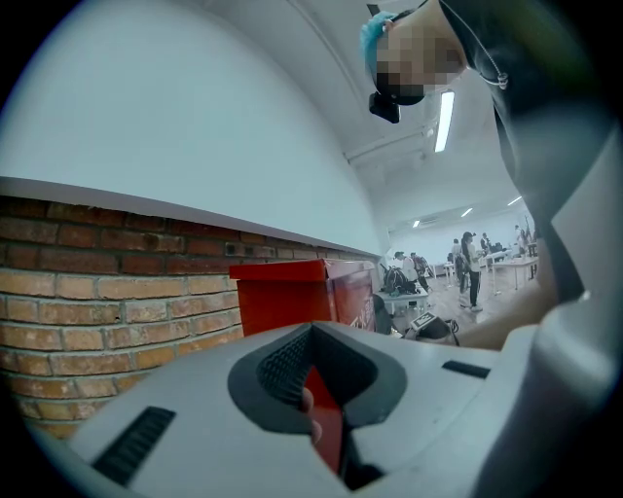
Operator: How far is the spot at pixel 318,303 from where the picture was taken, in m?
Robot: about 0.17 meters
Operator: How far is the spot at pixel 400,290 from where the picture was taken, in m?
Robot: about 2.07 meters
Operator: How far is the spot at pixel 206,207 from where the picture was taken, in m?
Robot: about 0.29 meters
